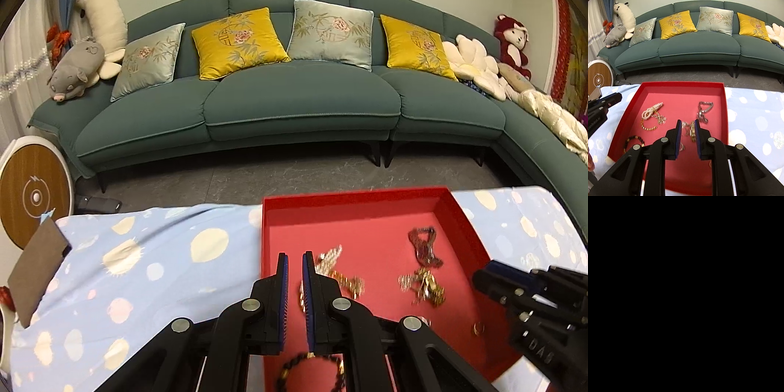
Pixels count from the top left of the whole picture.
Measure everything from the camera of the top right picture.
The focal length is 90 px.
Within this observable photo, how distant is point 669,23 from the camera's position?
82.4 cm

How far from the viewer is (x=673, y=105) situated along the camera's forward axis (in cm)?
25.3

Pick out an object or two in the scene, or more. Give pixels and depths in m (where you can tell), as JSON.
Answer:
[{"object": "gold chain", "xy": [649, 129]}, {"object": "light-blue spotted cloth", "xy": [762, 120], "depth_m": 0.175}]

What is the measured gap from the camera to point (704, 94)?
0.841ft

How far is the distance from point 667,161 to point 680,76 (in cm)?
90.0

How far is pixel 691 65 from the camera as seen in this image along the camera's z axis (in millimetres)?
1092

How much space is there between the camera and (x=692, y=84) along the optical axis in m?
0.238

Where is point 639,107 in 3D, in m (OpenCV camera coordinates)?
(-0.142, 0.029, 0.256)

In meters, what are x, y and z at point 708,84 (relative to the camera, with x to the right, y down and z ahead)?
(0.058, -0.034, 0.228)

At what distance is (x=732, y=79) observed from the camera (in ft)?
2.734

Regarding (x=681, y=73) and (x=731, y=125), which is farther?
(x=681, y=73)

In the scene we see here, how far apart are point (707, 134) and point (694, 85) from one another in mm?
167

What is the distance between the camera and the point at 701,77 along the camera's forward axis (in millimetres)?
916

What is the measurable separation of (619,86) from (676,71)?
0.760 metres

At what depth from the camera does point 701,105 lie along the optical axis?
239mm

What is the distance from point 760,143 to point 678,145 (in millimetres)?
199

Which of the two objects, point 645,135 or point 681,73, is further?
point 681,73

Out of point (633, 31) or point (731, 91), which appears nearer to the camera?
point (731, 91)
